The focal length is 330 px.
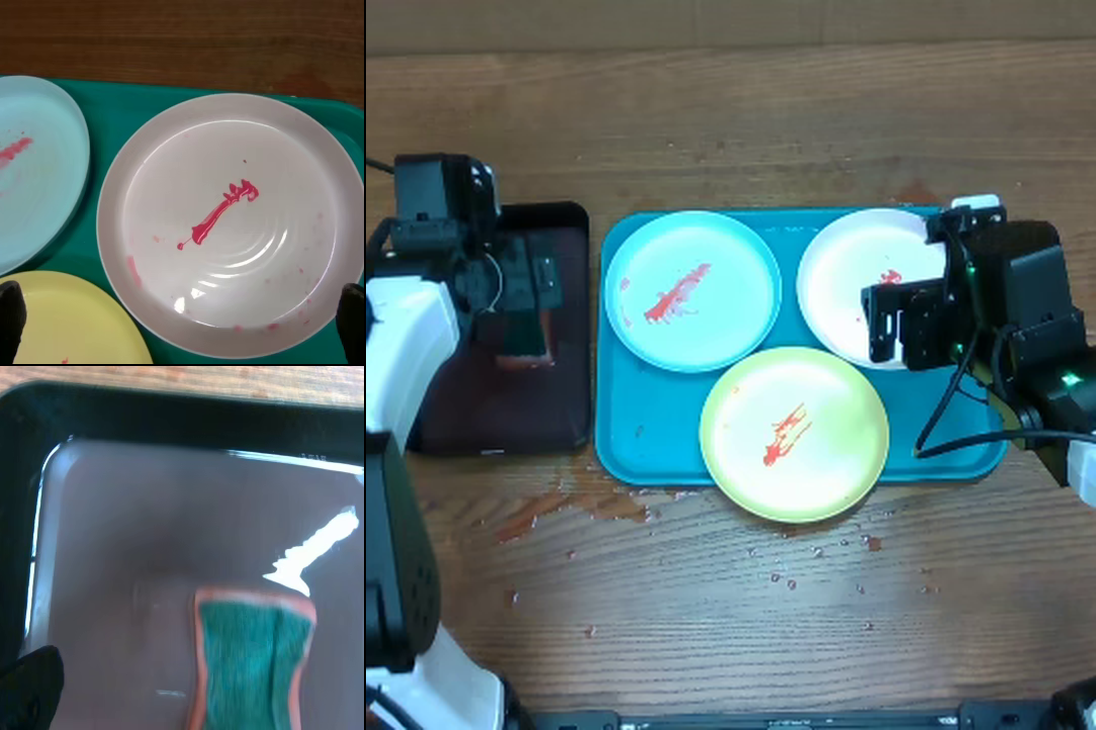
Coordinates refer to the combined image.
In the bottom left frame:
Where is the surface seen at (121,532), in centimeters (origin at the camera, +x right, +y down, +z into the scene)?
(-2.8, -0.7, 16.2)

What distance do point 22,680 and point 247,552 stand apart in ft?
0.343

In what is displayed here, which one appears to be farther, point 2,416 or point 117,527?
point 117,527

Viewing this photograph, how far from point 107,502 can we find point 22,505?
0.037 m

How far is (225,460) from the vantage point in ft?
0.519

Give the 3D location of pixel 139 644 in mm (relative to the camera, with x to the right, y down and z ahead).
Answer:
(-20, 46, 158)

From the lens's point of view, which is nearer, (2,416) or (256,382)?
(2,416)

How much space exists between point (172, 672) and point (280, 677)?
0.052m

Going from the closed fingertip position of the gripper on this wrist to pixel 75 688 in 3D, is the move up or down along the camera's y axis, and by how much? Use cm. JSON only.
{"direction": "down", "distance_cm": 3.2}

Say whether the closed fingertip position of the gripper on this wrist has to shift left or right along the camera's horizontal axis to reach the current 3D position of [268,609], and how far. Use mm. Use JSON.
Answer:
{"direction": "right", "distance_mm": 24}

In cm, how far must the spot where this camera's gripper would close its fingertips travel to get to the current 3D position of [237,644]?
3.8

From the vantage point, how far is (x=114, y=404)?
0.138m

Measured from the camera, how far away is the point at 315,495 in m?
0.152

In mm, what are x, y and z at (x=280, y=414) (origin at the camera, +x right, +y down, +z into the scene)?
(39, -53, 127)

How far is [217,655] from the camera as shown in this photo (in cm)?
13.3

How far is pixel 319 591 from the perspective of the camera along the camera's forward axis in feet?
0.491

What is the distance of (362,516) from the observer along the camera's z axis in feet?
0.490

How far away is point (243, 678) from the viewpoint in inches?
5.15

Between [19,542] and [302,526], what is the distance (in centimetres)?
13.1

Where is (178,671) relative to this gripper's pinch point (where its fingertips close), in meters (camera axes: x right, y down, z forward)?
(-0.011, 0.024, 0.060)

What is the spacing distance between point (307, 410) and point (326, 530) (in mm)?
57

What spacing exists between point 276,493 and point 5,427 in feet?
0.392

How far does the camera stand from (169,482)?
161 millimetres

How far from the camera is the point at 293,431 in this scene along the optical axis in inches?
5.38
